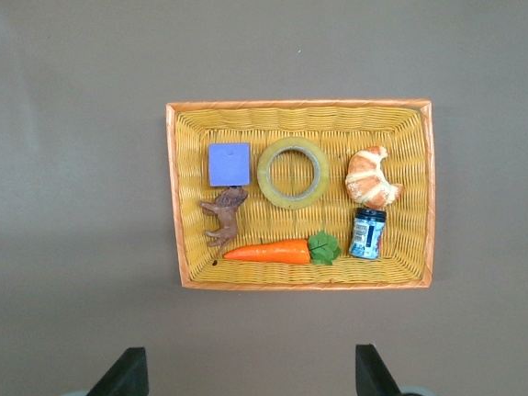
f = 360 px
Q1. Which of the tape or the yellow wicker tray at (342, 126) would leave less free room in a box after being packed?
A1. the yellow wicker tray

Q2. If a lid made to fit the tape were put over the yellow wicker tray at (342, 126), would it be too small?
A2. yes

